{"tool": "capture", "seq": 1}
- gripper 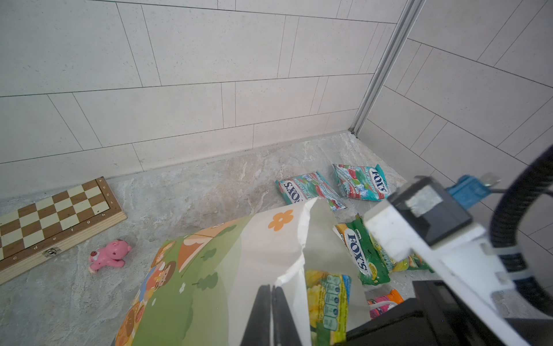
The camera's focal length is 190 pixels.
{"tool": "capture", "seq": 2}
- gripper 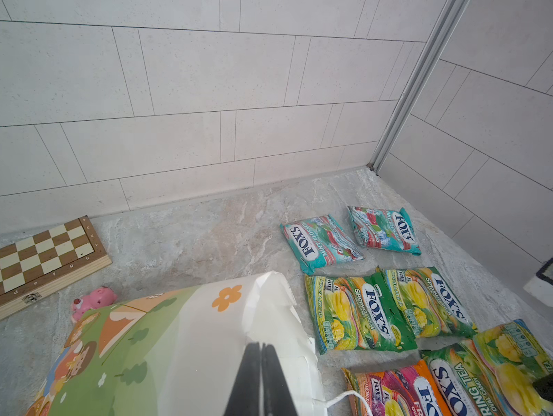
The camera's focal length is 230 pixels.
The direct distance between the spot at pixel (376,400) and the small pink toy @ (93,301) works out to 17.4in.
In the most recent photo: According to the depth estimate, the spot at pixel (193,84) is 18.0in from the camera.
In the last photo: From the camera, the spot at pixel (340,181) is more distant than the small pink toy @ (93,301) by 16.0in.
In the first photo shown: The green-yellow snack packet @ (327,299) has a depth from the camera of 6.6in.
